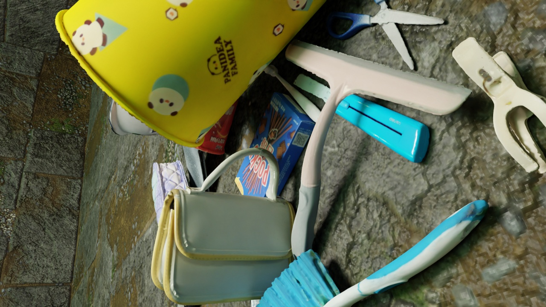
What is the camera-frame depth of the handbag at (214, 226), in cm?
45.4
